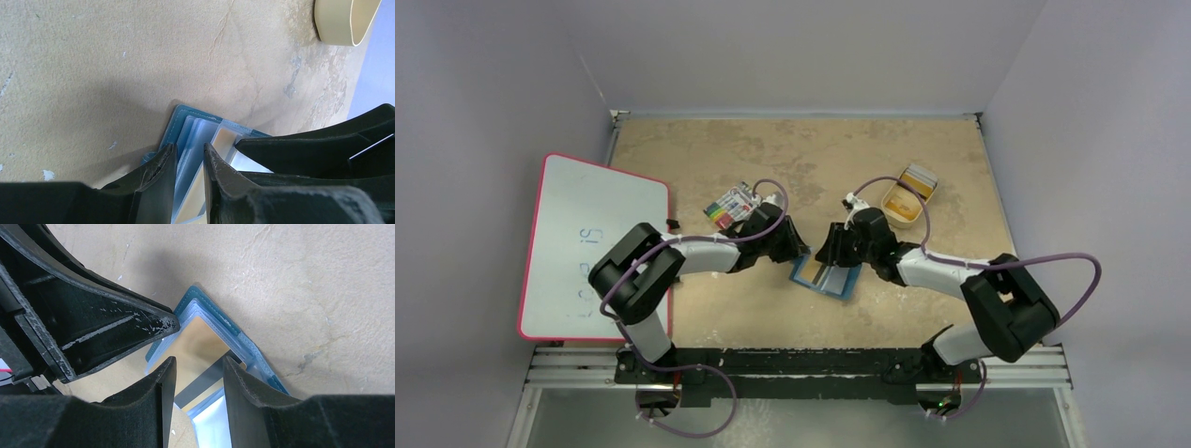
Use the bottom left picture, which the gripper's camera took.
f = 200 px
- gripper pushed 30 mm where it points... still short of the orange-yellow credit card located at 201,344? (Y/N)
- N
